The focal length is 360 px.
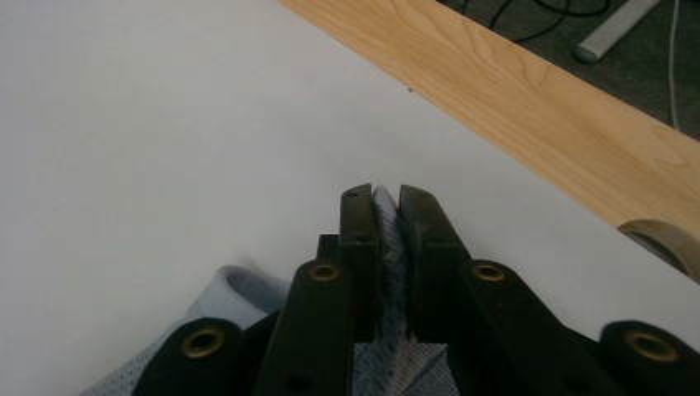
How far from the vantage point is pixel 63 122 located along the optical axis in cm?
20.3

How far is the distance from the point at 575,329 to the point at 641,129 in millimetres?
143

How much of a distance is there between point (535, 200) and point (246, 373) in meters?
0.161

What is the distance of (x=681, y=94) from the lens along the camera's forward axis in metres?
1.010

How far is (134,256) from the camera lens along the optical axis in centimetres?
16.5

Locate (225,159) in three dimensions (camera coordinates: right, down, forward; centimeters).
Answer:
(-6.5, -2.0, 18.9)

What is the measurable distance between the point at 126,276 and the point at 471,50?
0.247 m

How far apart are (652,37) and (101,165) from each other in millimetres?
1504

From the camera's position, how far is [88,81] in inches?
8.58

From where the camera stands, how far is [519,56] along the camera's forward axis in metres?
0.244

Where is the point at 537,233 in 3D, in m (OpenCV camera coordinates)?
(0.088, 0.017, 0.167)

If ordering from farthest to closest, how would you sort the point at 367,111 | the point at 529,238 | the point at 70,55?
the point at 70,55 > the point at 367,111 > the point at 529,238

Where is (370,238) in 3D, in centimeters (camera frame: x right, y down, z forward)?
(0.5, 0.9, 8.1)

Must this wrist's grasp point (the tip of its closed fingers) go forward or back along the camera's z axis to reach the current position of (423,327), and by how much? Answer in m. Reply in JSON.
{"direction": "back", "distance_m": 0.034}

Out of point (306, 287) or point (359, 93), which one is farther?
point (359, 93)

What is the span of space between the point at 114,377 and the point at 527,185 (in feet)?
0.628

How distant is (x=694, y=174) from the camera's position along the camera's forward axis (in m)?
0.200

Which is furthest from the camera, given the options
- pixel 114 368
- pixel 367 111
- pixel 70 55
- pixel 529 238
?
pixel 70 55

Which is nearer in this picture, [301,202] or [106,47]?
[301,202]

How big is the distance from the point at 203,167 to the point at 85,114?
0.085 m

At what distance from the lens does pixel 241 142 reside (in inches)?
7.62

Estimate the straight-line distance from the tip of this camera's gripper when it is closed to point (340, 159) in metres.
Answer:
0.081

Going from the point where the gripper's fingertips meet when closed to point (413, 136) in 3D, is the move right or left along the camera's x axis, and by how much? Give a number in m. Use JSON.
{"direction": "right", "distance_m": 0.026}

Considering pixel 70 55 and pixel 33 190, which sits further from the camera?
pixel 70 55

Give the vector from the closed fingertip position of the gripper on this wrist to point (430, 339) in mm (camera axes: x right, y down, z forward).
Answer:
(9, 25, -33)

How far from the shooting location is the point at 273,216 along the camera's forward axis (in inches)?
6.81

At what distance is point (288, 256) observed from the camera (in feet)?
0.537
